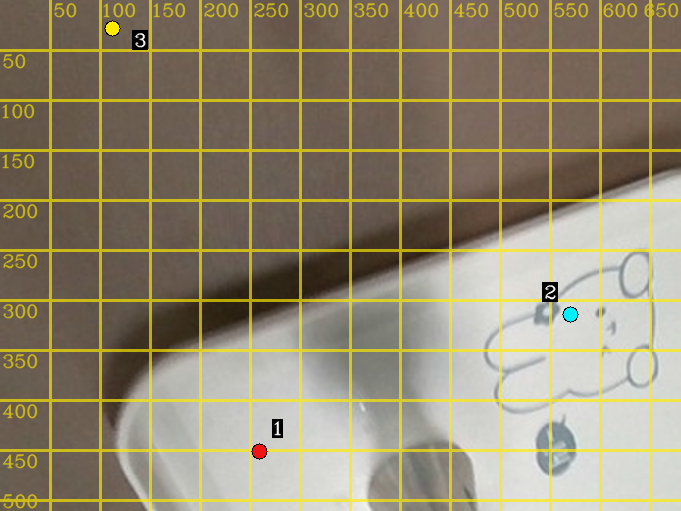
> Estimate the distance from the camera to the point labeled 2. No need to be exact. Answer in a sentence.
The depth is 275 millimetres.
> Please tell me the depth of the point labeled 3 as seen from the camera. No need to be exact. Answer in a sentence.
The depth is 205 millimetres.
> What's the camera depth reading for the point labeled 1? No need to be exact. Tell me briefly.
Estimated at 271 millimetres.
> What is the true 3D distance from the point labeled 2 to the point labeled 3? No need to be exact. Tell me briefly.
approx 169 millimetres
